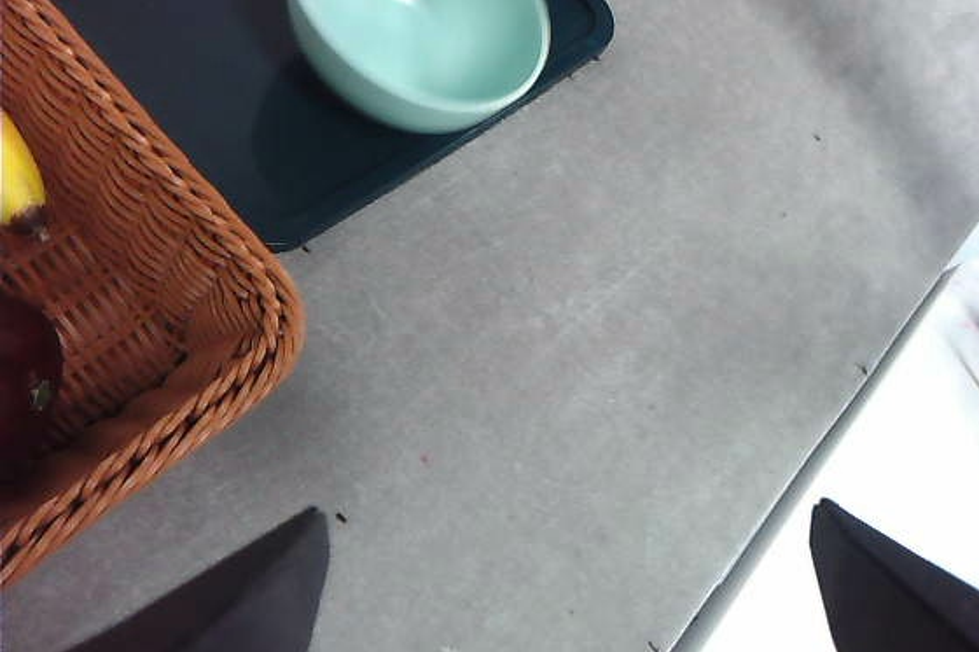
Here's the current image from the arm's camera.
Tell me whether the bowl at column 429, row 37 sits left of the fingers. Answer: Yes
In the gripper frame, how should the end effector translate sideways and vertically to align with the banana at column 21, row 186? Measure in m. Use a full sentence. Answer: The sideways and vertical offset from the gripper's axis to the banana at column 21, row 186 is 0.197 meters to the left and 0.021 meters up.
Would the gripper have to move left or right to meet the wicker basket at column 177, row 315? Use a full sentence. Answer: For alignment with the wicker basket at column 177, row 315, the direction of travel is left.
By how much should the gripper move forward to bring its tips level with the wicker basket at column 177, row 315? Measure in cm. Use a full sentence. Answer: Moving straight along its axis, the tool tip reaches the level of the wicker basket at column 177, row 315 after 19.8 centimeters.
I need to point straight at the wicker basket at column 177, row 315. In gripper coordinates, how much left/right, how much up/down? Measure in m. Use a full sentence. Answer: The alignment correction needed for the wicker basket at column 177, row 315 in the gripper frame is 0.160 meters to the left and 0.034 meters down.
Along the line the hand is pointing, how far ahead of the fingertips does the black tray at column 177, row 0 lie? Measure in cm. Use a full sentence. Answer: Along the tool axis, the black tray at column 177, row 0 sits beyond the tool tip by 29.9 centimeters.
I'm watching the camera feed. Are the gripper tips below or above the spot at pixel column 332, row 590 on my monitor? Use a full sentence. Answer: The gripper tips appear above the spot at pixel column 332, row 590 in the picture.
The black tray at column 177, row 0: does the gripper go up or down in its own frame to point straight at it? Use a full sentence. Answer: To aim directly at the black tray at column 177, row 0, the end effector must shift, in its own frame, up.
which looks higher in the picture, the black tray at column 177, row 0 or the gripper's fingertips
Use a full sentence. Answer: In the picture, the black tray at column 177, row 0 appears higher than the gripper's fingertips.
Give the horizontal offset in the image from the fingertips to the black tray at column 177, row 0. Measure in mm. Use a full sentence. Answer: The arm's lateral step to align the jaws with the black tray at column 177, row 0 is 186 millimeters to the left.
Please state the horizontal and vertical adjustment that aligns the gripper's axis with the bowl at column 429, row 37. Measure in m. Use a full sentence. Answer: The sideways and vertical offset from the gripper's axis to the bowl at column 429, row 37 is 0.076 meters to the left and 0.071 meters up.
